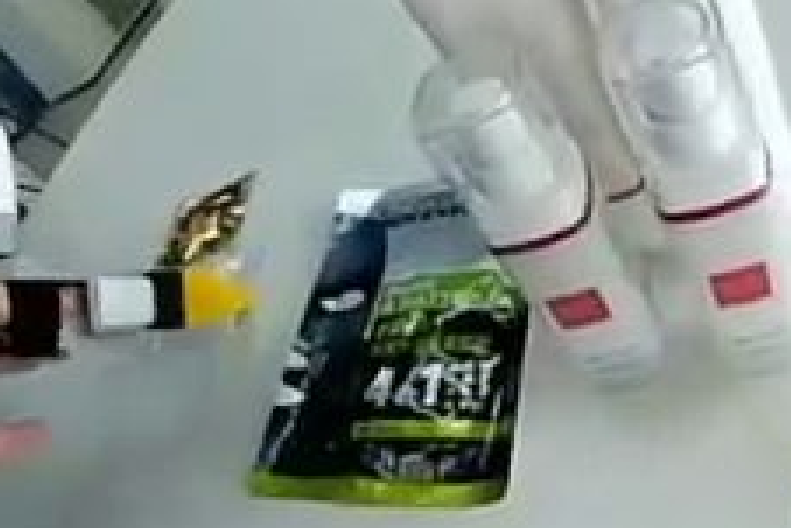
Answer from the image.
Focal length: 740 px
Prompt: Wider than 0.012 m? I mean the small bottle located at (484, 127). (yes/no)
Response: yes

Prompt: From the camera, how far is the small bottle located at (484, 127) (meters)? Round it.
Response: 0.16 m

